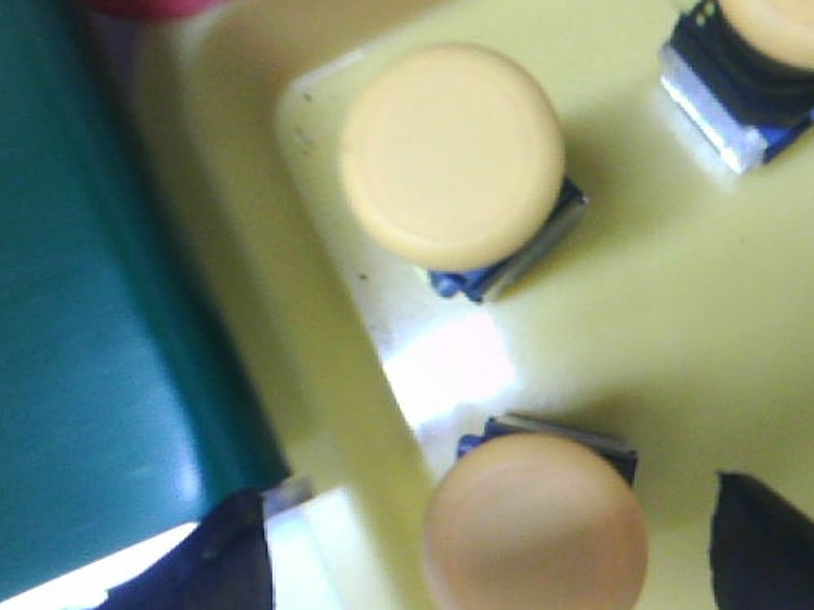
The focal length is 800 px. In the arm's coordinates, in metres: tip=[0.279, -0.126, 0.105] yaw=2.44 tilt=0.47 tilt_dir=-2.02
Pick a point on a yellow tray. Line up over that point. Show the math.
Yellow tray: at (795, 323)
Spot straight below the gripper: (518, 524)
Gap right in the image ≈ 0.064 m
Gap up in the image ≈ 0.039 m
Image right, in the arm's axes = (cos(yaw), sin(yaw)) = (cos(2.44), sin(2.44)) = (-0.764, 0.645)
Image up, in the arm's axes = (-sin(yaw), cos(yaw)) = (-0.645, -0.764)
Move = gap right × image right + gap up × image up = 0.064 × (-0.764, 0.645) + 0.039 × (-0.645, -0.764) = (-0.074, 0.011) m
New position = tip + move = (0.279, -0.126) + (-0.074, 0.011) = (0.205, -0.115) m
Distance to move = √((-0.074)² + 0.011²) = 0.075 m
Already lined up (within 0.02 m)? 0.075 ≥ 0.02, so no
